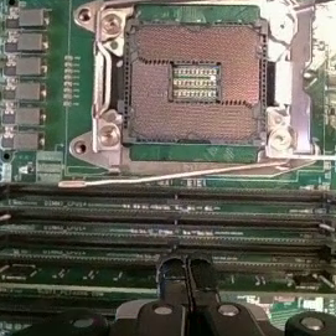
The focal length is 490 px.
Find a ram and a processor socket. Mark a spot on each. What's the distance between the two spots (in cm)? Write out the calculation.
Ram: at (78, 272), depth ≈ 19.7 cm
Processor socket: at (182, 82), depth ≈ 20.3 cm
Difference in the image plane ≈ 8.8 cm
Depth difference = 20.3 - 19.7 = 0.6 cm
Total distance = √(difference in the image plane² + depth difference²) = √(8.8² + 0.6²) = 8.8 cm
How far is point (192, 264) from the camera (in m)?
0.145
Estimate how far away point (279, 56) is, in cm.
19.9
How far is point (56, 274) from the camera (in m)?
0.195
